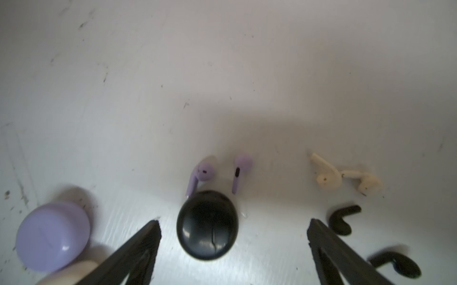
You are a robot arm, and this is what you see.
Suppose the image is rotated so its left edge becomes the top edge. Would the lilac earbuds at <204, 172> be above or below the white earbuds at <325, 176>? above
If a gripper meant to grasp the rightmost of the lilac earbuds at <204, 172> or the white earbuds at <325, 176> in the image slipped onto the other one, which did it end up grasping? the lilac earbuds
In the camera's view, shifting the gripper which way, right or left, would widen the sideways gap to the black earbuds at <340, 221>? left
